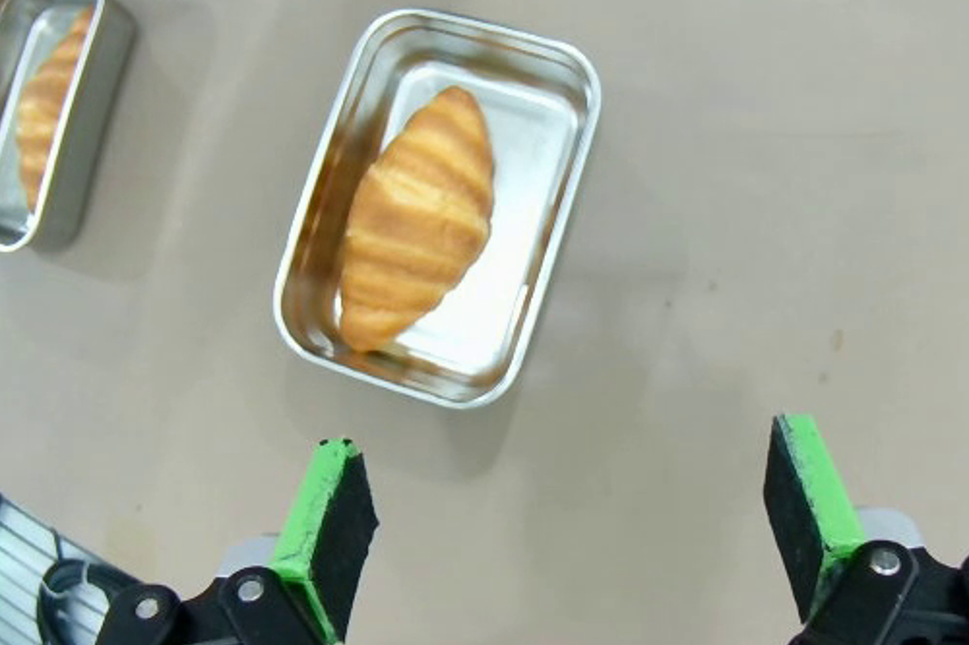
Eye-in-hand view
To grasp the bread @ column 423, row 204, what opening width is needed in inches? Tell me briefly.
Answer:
About 2.7 inches.
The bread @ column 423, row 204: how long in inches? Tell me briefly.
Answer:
I'd guess 4.6 inches.
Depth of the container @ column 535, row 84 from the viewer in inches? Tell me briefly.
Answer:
Somewhere near 15.0 inches.
